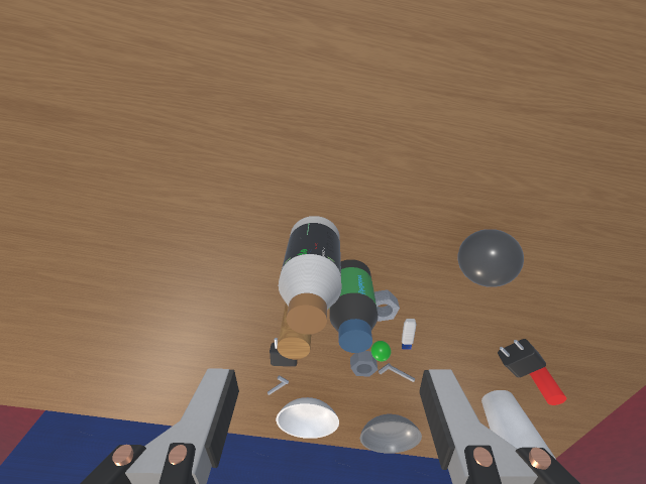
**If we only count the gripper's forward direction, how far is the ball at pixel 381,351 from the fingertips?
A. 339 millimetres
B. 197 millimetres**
B

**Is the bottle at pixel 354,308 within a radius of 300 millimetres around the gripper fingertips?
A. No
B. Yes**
B

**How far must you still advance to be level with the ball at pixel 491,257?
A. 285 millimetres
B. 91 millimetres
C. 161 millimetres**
C

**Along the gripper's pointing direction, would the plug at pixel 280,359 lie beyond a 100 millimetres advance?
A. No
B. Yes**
B

